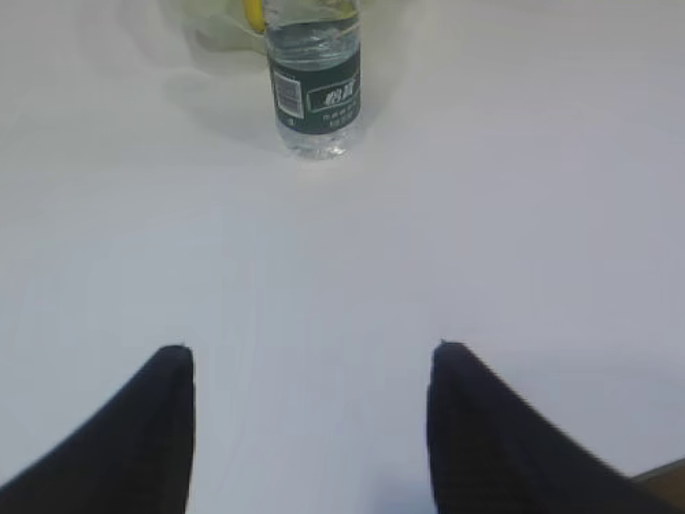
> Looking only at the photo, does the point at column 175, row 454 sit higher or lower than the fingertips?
Lower
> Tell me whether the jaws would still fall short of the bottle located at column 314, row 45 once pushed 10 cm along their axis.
Yes
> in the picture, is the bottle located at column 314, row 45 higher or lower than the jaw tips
Higher
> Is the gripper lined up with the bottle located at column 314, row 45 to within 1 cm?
No
